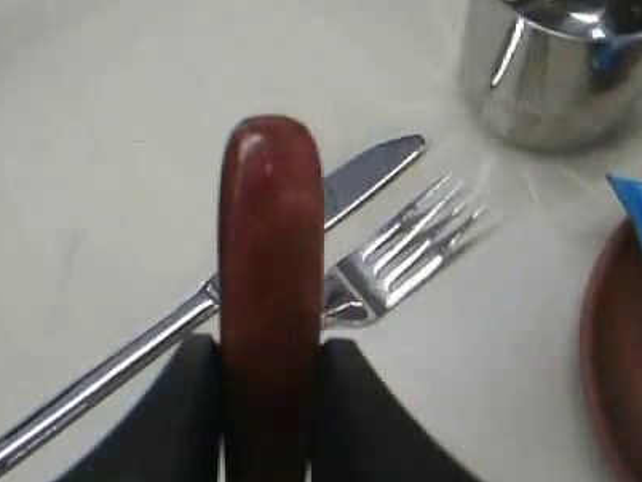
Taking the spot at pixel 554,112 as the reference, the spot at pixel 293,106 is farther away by 4.4 cm.
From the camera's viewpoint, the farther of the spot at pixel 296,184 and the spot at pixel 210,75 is the spot at pixel 210,75.
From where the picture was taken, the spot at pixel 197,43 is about 33.3 cm away.
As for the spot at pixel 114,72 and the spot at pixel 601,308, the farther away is the spot at pixel 114,72.
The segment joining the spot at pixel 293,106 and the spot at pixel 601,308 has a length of 13.7 cm.
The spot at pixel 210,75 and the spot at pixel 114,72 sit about 4.2 cm from each other.
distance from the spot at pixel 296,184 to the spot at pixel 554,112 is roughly 20.2 cm
